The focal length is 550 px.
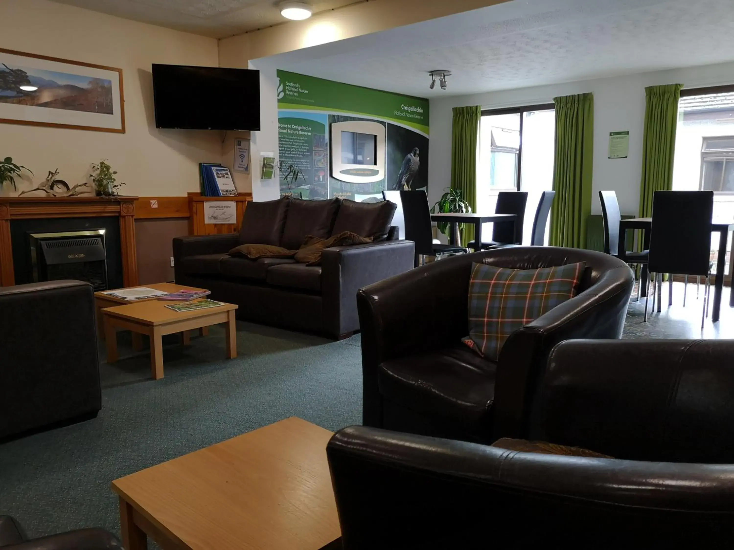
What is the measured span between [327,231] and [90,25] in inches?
110

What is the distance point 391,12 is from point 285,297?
2.35 m

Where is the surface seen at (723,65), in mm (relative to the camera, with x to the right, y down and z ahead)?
(3930, -2307, 6102)

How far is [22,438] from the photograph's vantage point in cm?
228

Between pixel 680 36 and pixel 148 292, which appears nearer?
pixel 148 292

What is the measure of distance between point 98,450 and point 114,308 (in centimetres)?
119

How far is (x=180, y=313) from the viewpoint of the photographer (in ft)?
10.0

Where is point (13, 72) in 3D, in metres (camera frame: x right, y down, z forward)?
(-2.82, -1.61, 4.41)

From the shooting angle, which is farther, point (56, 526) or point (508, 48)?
point (508, 48)

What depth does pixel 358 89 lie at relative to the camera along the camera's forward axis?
7.51 meters

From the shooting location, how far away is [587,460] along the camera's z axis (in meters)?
0.64

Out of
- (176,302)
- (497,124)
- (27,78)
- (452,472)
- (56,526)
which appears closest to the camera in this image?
(452,472)

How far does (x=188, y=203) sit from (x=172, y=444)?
12.6 feet

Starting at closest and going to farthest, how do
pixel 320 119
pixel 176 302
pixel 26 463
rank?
pixel 26 463
pixel 176 302
pixel 320 119

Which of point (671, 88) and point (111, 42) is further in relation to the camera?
point (671, 88)

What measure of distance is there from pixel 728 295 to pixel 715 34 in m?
2.54

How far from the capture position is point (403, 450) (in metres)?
0.68

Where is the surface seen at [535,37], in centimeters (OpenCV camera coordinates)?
(156, -220, 512)

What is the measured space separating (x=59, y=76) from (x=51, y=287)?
324cm

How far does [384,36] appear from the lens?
4.51 metres

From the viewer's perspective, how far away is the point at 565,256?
223cm

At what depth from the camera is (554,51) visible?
222 inches

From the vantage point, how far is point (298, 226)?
15.4 feet
